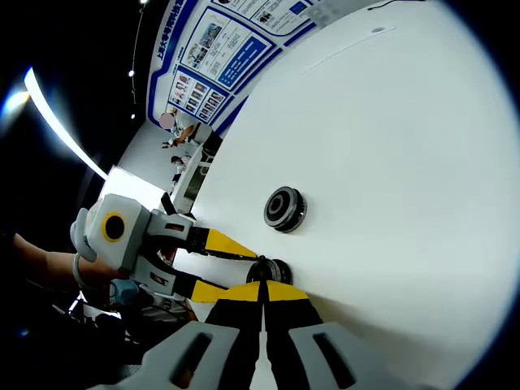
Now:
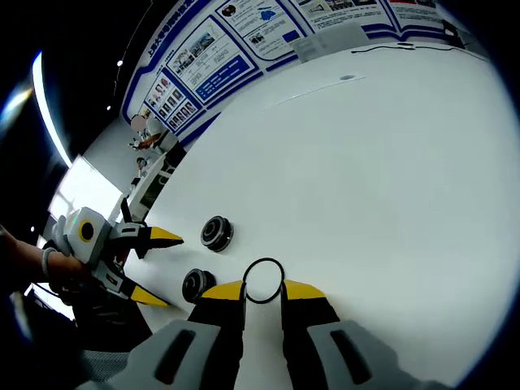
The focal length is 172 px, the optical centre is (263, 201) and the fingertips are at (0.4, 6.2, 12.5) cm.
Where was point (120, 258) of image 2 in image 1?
[166, 256]
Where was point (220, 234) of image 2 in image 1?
[292, 209]
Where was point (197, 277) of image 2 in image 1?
[266, 268]
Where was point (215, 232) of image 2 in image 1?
[285, 208]
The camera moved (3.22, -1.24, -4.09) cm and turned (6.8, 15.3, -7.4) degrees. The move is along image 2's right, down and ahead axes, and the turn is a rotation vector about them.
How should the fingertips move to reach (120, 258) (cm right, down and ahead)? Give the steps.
In image 1: (166, 256)
Lens distortion: too large to triangulate
Depth ≈ 19.2 cm
Right of the camera ≈ -22.7 cm
Down from the camera ≈ 9.2 cm
From the fingertips = (right, down, depth) − fingertips = (-22.7, 9.2, 19.2) − (0.4, 6.2, 12.5) = (-23.1, 3.0, 6.7) cm
Would the fingertips close on that exact spot? no
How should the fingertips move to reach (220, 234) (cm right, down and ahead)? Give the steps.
In image 1: (292, 209)
Lens distortion: too large to triangulate
Depth ≈ 18.9 cm
Right of the camera ≈ -4.8 cm
Down from the camera ≈ 3.8 cm
From the fingertips = (right, down, depth) − fingertips = (-4.8, 3.8, 18.9) − (0.4, 6.2, 12.5) = (-5.2, -2.4, 6.4) cm
Would the fingertips close on that exact spot? no
